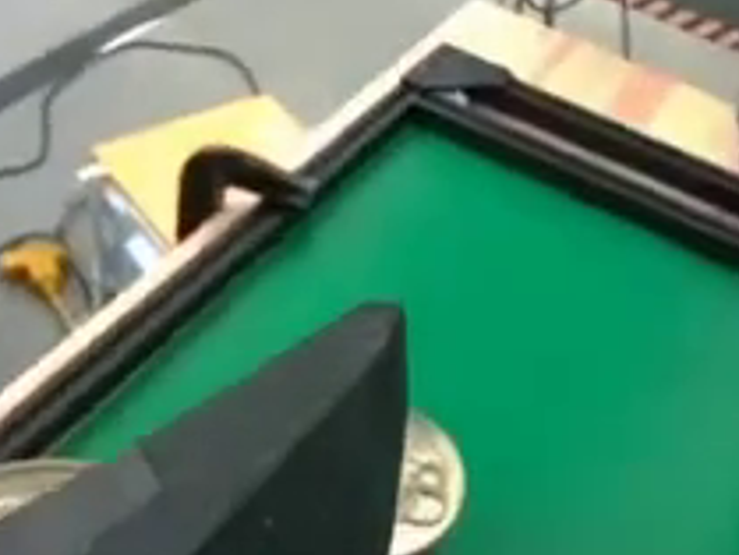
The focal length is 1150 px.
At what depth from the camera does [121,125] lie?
6.896ft

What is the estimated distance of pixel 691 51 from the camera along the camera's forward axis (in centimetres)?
240.2

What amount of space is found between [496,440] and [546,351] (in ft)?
0.232

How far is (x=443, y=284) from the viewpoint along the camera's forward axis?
0.688 metres

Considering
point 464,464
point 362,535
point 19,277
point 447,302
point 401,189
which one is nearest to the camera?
point 362,535

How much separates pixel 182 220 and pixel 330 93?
59.35 inches

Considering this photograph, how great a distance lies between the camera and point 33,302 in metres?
1.811

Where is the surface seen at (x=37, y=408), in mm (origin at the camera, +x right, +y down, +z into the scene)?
(-155, 60, 596)

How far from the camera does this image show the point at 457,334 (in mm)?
662

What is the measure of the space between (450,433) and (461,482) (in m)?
0.072

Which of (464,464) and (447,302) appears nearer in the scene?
(464,464)

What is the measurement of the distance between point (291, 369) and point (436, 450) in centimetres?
46.6

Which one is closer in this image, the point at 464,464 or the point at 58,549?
the point at 58,549

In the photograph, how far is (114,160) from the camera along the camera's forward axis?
1.642m

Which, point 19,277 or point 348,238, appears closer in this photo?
point 348,238

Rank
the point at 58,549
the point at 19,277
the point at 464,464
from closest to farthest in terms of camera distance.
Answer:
1. the point at 58,549
2. the point at 464,464
3. the point at 19,277

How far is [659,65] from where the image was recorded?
2353 mm

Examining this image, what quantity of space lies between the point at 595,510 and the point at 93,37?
189.5cm

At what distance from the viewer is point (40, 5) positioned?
2.327 meters

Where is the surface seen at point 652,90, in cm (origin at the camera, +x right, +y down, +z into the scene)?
(21.6, -14.2, 84.5)

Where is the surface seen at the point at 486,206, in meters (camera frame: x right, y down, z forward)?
(0.077, -0.046, 0.739)

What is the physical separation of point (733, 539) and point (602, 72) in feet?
1.316

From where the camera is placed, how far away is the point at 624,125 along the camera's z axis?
2.594ft
